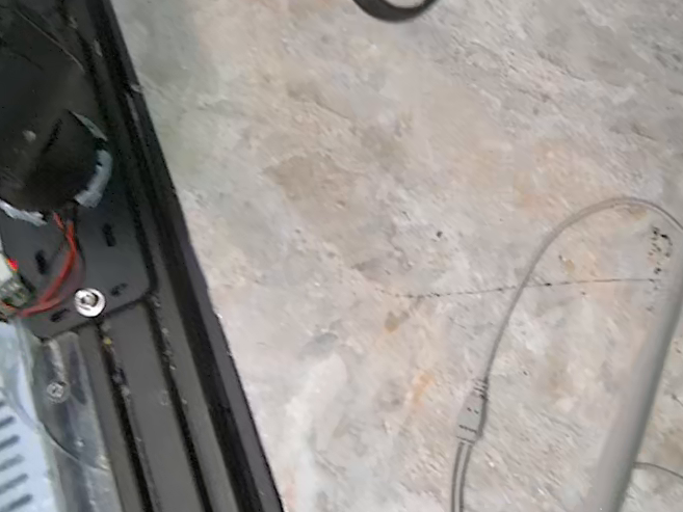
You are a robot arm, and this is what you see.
Query: From this vantage point, how far off is the point at x=667, y=17? Tell me briefly.
Result: Somewhere near 50.1 cm.
Query: What is the distance between the point at x=515, y=402 and the point at x=245, y=318, measured point to point? Tell me briefly.
Result: ~18.1 cm
Query: What distance is the point at x=515, y=402 from the camera at? Tell me briefly.
Result: Around 45.2 cm.
Query: how far is the point at x=104, y=269 from the point at x=541, y=68 in real life
Tell me briefly.
Result: Roughly 32.3 cm.
Query: What's the distance to the point at x=245, y=318 from the camera position? Tell me briefly.
Result: The camera is 49.3 cm from the point at x=245, y=318.
Query: Give me the depth of the point at x=541, y=68. Tell me briefly.
Result: About 50.6 cm from the camera.
Query: Depth reading at the point at x=104, y=269? Tell me briefly.
Result: Roughly 50.2 cm.
